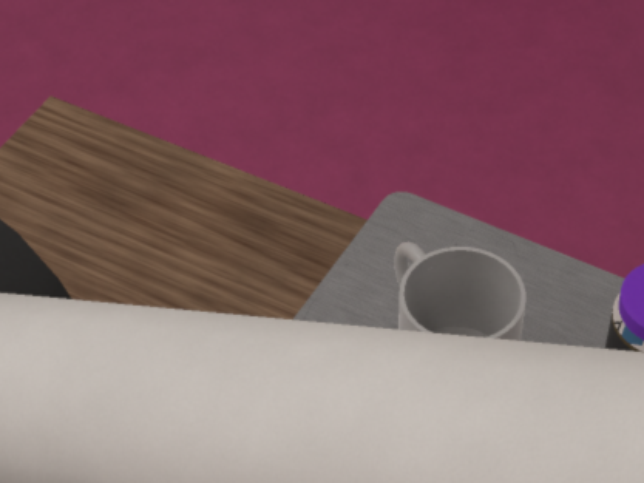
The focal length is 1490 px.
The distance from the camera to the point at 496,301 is 39.2 inches.
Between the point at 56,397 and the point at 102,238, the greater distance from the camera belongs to the point at 102,238.
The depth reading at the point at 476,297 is 39.6 inches.
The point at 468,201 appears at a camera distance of 94.1 inches.
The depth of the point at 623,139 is 97.4 inches.
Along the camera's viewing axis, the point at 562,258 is 42.5 inches out.
